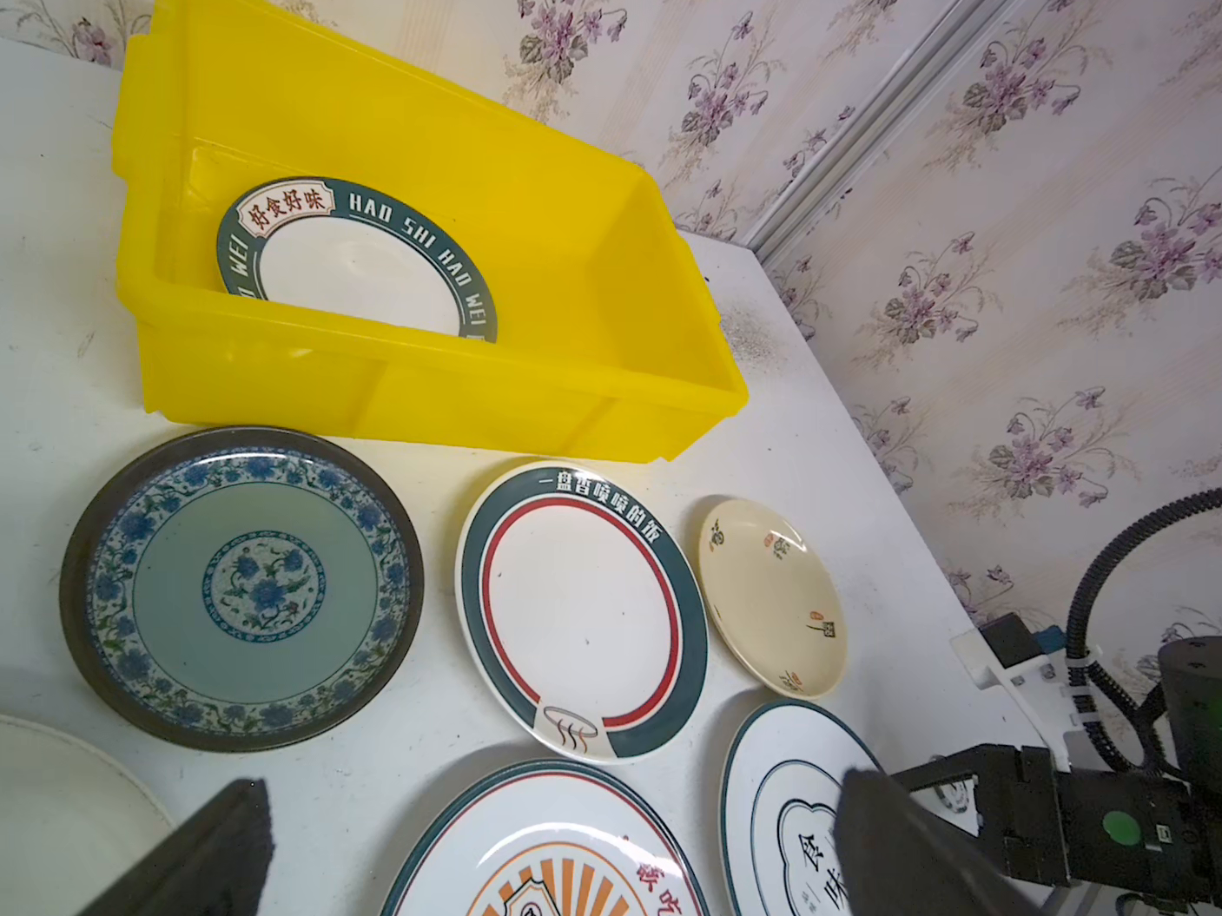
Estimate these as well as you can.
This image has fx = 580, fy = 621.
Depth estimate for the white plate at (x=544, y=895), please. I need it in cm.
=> The range from the camera to the white plate at (x=544, y=895) is 27.8 centimeters.
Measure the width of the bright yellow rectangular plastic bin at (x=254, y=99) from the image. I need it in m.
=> In reality, the bright yellow rectangular plastic bin at (x=254, y=99) is 0.247 meters wide.
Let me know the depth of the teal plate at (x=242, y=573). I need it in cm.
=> In this image, the depth of the teal plate at (x=242, y=573) is roughly 28.1 centimeters.
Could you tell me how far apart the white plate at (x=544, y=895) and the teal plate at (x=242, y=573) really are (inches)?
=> The actual distance between the white plate at (x=544, y=895) and the teal plate at (x=242, y=573) is close to 8.0 inches.
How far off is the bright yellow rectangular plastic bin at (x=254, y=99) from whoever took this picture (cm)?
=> Relative to the camera, the bright yellow rectangular plastic bin at (x=254, y=99) sits at a depth of 38.2 centimeters.
